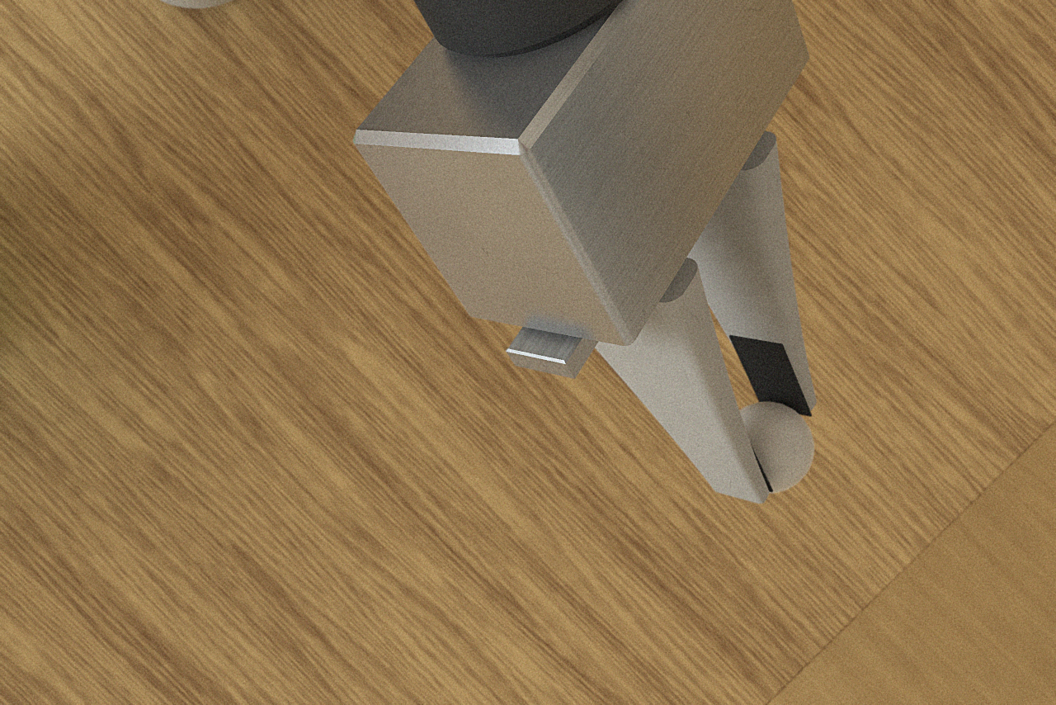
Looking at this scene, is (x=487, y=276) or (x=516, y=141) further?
(x=487, y=276)

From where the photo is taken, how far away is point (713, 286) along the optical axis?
0.313 meters

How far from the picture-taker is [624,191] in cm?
22.5

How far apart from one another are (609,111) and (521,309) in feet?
0.163

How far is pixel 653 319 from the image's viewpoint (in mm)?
260

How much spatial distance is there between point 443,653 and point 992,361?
35.5 cm

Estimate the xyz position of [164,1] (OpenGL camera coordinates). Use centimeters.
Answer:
(-20.4, 19.7, -65.5)

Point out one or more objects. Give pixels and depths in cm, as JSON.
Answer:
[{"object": "ball", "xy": [779, 442], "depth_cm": 32.5}]

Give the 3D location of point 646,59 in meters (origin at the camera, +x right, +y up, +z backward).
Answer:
(0.023, 0.056, -0.224)

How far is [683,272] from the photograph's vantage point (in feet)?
0.837

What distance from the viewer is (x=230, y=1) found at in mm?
658

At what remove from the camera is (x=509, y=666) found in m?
0.669

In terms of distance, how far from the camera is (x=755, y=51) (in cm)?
25.4

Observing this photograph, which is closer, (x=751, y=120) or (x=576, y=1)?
(x=576, y=1)

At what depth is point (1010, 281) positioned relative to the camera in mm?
665

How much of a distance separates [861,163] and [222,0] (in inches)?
14.66

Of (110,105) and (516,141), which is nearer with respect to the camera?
(516,141)

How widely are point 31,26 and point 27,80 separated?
30mm
